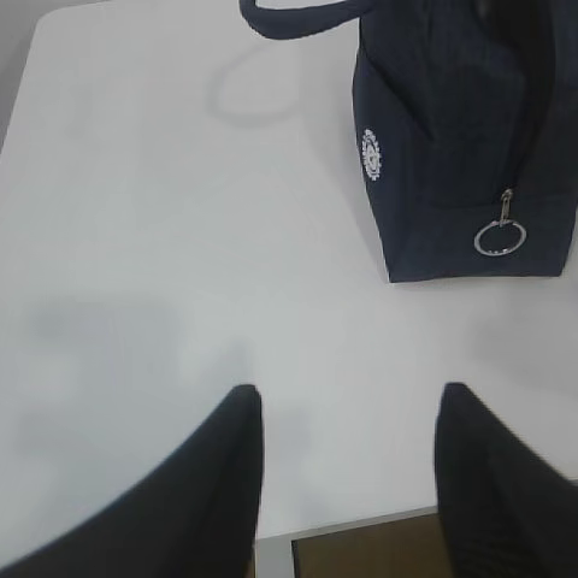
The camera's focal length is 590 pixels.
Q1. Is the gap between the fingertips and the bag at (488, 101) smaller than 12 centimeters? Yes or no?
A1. no

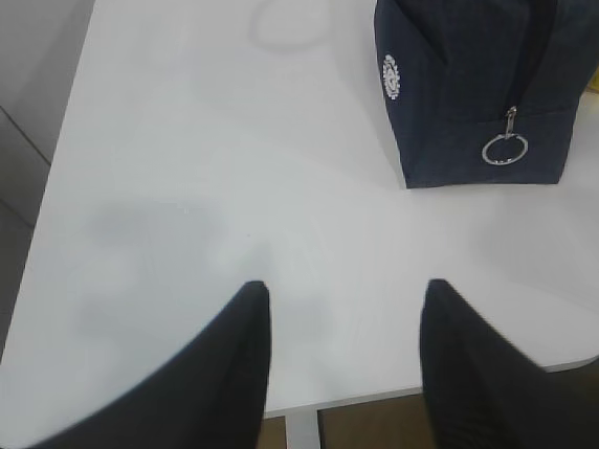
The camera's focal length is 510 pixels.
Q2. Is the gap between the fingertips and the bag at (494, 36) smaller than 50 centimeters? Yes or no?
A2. yes

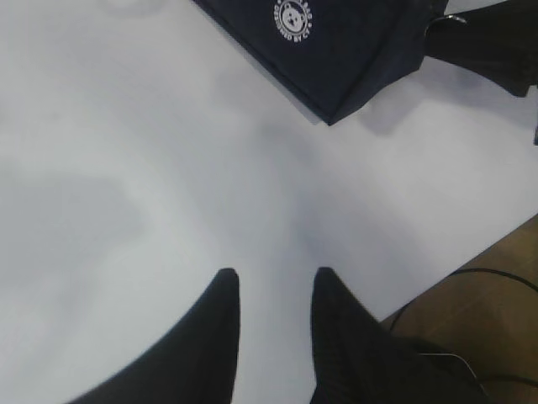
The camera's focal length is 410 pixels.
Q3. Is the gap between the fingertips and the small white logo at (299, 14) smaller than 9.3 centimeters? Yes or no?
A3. no

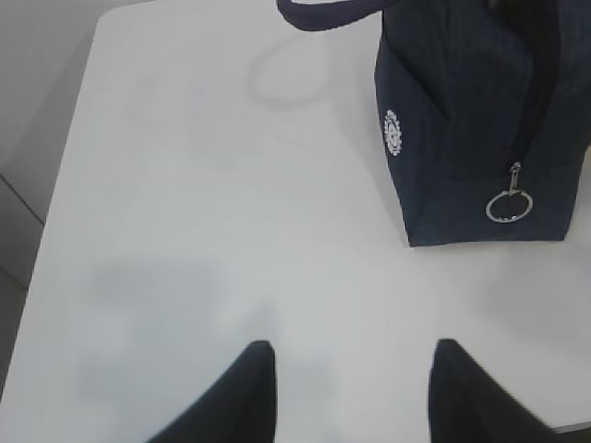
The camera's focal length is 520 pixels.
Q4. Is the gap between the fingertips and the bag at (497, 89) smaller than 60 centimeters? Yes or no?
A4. yes

